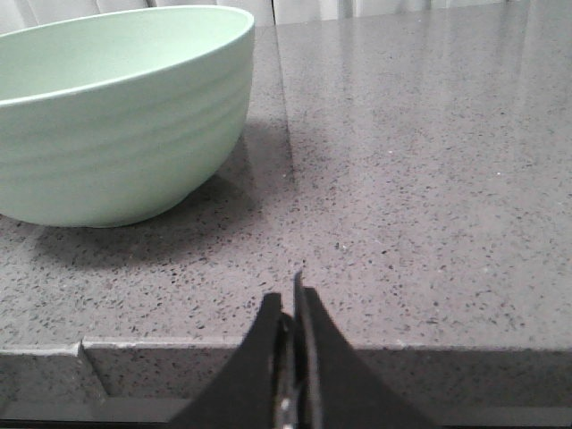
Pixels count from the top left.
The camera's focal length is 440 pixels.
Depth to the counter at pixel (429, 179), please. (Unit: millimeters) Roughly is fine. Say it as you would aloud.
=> two hundred seventy-three millimetres
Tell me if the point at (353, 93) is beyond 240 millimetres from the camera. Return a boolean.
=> true
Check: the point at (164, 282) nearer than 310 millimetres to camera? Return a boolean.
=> true
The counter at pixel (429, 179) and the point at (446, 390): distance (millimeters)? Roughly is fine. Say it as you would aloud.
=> one hundred thirty-three millimetres
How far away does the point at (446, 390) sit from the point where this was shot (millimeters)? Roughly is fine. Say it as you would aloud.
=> one hundred seventy-nine millimetres
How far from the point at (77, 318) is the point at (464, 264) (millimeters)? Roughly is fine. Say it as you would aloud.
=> one hundred eighty-two millimetres
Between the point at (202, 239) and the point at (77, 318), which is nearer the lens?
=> the point at (77, 318)
